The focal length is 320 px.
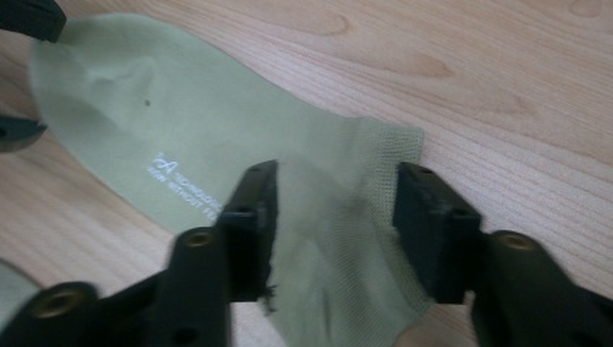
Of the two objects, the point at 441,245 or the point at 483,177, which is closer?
the point at 441,245

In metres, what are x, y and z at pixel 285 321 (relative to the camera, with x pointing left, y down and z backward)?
(0.008, 0.058, -0.121)

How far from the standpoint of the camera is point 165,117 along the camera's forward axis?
0.472 ft

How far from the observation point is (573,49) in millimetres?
138

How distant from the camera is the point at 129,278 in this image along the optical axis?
0.130m

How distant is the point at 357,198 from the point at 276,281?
4.7 centimetres

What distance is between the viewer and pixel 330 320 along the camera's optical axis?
0.108 meters

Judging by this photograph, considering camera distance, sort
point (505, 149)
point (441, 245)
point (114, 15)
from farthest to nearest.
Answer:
point (114, 15) → point (505, 149) → point (441, 245)

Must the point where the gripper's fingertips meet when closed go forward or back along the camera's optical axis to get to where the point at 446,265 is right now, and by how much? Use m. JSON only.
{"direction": "back", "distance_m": 0.044}

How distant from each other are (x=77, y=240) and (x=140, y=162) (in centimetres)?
4.3

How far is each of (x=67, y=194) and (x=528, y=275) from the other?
171 millimetres

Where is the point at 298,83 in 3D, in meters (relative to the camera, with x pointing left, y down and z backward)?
(0.003, -0.041, -0.144)

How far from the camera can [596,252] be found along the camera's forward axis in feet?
0.393

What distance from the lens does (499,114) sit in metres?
0.134

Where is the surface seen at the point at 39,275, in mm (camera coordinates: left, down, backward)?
(114, 44, -134)

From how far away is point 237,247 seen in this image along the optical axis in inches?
2.81

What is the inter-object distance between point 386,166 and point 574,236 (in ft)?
0.272

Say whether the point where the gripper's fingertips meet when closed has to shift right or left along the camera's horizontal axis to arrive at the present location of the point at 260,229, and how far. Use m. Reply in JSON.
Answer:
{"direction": "left", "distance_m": 0.019}

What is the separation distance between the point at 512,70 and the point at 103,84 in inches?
7.41

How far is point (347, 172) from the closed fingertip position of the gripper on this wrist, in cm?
0.9

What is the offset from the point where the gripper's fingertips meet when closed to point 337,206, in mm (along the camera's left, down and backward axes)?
(-2, 5, 0)

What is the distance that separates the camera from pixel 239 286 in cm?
7.2

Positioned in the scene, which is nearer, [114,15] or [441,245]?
[441,245]

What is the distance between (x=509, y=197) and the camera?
12.6 cm

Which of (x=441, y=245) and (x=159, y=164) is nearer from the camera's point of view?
(x=441, y=245)

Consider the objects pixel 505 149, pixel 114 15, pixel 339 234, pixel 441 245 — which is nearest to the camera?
pixel 441 245

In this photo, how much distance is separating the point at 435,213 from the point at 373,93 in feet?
0.273
